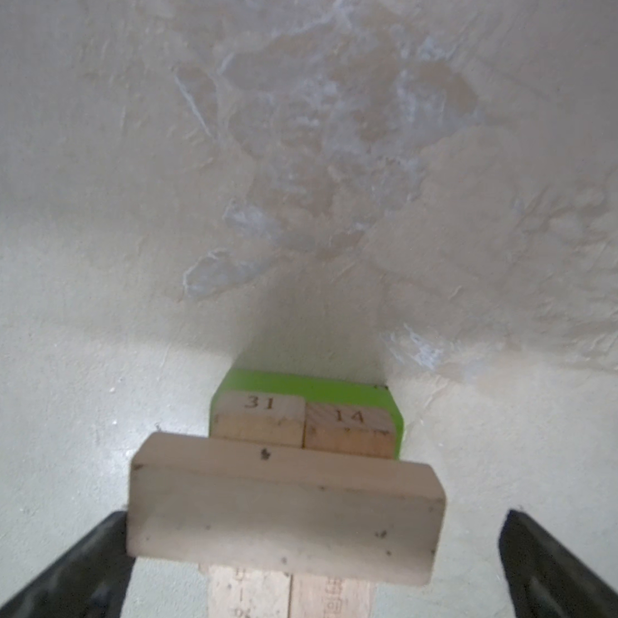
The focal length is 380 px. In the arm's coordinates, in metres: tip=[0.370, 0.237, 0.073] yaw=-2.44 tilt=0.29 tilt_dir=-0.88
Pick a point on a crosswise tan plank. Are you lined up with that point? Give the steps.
Crosswise tan plank: pixel (288, 509)
Spot straight below the gripper: (315, 540)
Error right in the image ≈ -0.006 m
Error up in the image ≈ 0.010 m
Image right, in the arm's axes = (cos(yaw), sin(yaw)) = (cos(-2.44), sin(-2.44)) = (-0.764, -0.645)
Image up, in the arm's axes = (-sin(yaw), cos(yaw)) = (0.645, -0.764)
Move = error right × image right + error up × image up = -0.006 × (-0.764, -0.645) + 0.010 × (0.645, -0.764) = (0.011, -0.004) m
Target = tip + move = (0.370, 0.237) + (0.011, -0.004) = (0.381, 0.233) m
Distance to move = √(0.011² + (-0.004)²) = 0.012 m
Lined up (within 0.02 m)? 0.012 < 0.02, so yes
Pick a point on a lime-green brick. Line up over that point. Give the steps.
Lime-green brick: pixel (306, 382)
Spot straight below the gripper: (315, 540)
Error right in the image ≈ -0.003 m
Error up in the image ≈ 0.022 m
Image right, in the arm's axes = (cos(yaw), sin(yaw)) = (cos(-2.44), sin(-2.44)) = (-0.764, -0.645)
Image up, in the arm's axes = (-sin(yaw), cos(yaw)) = (0.645, -0.764)
Move = error right × image right + error up × image up = -0.003 × (-0.764, -0.645) + 0.022 × (0.645, -0.764) = (0.016, -0.015) m
Target = tip + move = (0.370, 0.237) + (0.016, -0.015) = (0.386, 0.222) m
Distance to move = √(0.016² + (-0.015)²) = 0.022 m
Lined up before the move (within 0.02 m)? 0.022 ≥ 0.02, so no
